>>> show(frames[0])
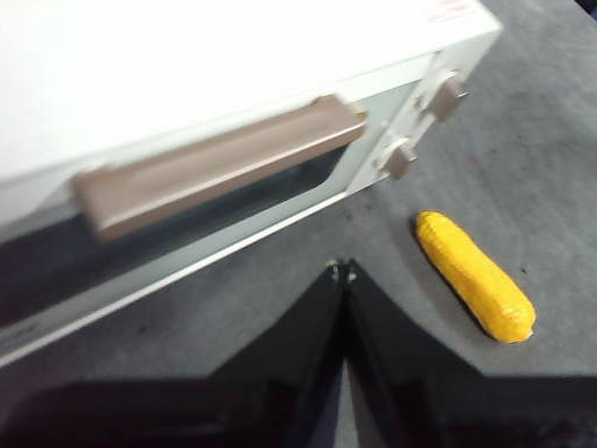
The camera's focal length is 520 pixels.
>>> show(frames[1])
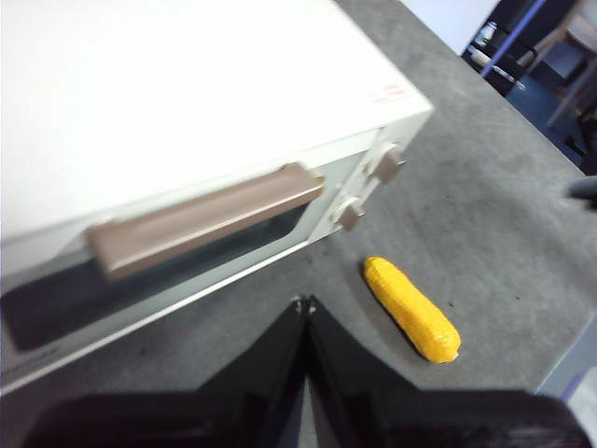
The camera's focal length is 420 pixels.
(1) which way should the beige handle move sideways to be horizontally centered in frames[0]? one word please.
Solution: right
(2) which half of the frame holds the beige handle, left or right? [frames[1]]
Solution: left
